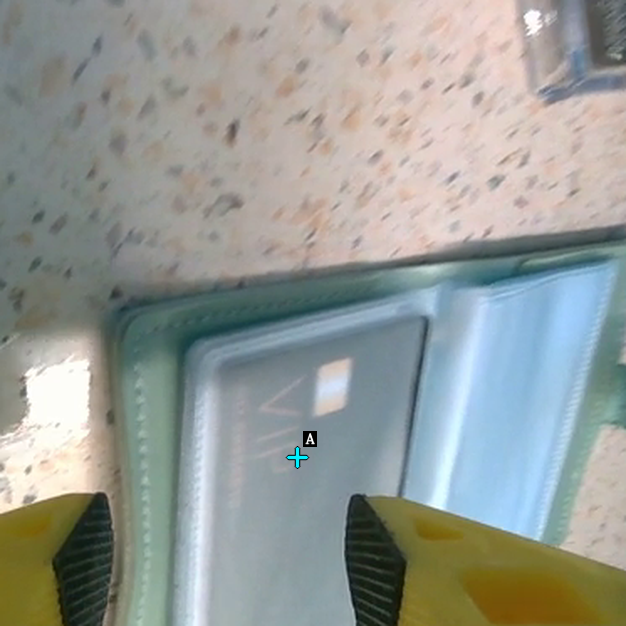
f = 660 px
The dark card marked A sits 0.040 metres from the gripper's fingertips.
